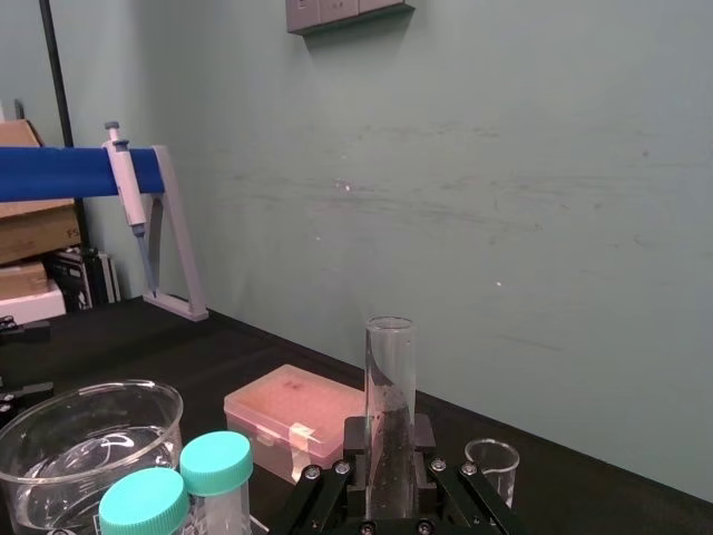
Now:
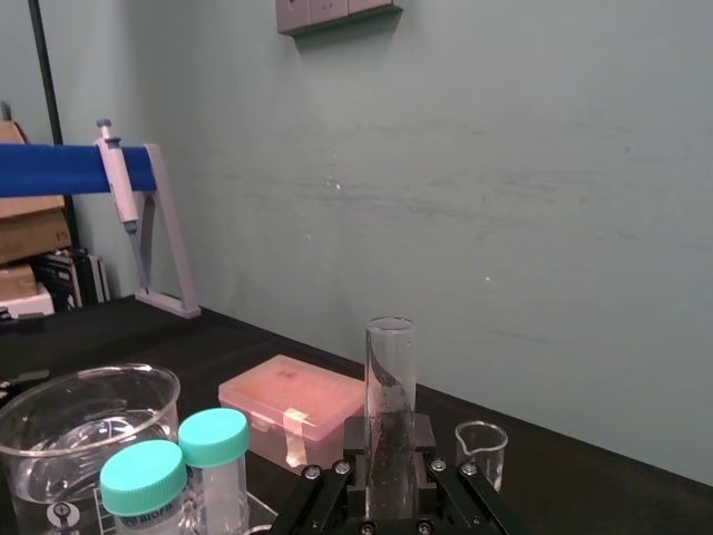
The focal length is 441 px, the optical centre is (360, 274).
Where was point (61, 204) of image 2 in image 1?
[72, 203]
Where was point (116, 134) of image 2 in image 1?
[124, 136]
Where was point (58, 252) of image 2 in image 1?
[69, 249]
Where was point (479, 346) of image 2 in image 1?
[489, 352]
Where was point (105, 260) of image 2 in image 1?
[115, 258]
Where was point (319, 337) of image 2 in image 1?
[327, 339]
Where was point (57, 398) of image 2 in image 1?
[59, 415]
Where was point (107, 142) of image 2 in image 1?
[115, 144]
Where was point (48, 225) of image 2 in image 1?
[59, 223]
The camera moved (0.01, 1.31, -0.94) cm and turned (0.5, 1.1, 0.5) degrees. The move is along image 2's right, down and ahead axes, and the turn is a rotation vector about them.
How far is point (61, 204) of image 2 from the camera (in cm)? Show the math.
Same point in image 1: (72, 203)
Lens distortion: small
Corrected for the turn = (72, 203) rotated by (-0.5, -1.1, -0.5) degrees = (60, 209)
Parallax in y = 209 - 204 = 5 px, too small to triangulate
Depth ≈ 161.8 cm
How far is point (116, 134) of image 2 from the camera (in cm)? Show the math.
Same point in image 1: (124, 136)
Lens distortion: small
Corrected for the turn = (124, 136) rotated by (-0.5, -1.1, -0.5) degrees = (112, 141)
Parallax in y = 141 - 134 = 7 px, too small to triangulate
Depth ≈ 137.5 cm
